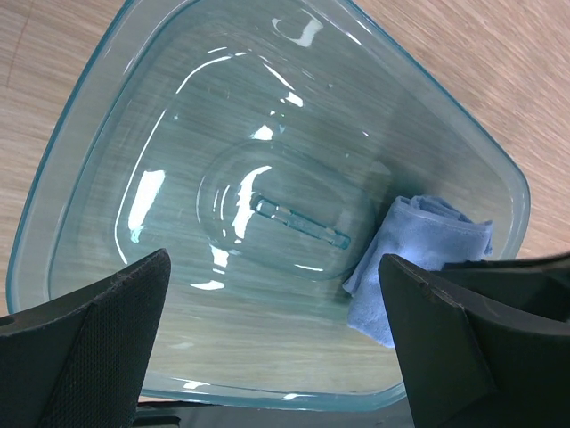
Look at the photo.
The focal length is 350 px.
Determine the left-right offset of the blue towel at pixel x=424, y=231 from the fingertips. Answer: 12.0 centimeters to the right
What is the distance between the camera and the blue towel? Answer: 29.2 centimeters
